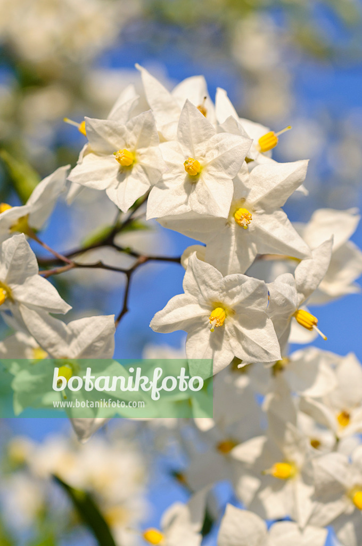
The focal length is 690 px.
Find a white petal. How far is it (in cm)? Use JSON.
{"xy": [313, 270], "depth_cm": 13.6}
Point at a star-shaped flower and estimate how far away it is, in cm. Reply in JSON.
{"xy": [249, 220], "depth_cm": 13.3}
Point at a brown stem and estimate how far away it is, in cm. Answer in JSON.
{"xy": [48, 247], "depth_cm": 15.7}
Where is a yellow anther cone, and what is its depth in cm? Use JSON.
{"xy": [308, 321], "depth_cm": 13.4}
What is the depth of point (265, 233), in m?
0.14
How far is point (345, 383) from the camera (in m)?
0.16
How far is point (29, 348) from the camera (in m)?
0.15
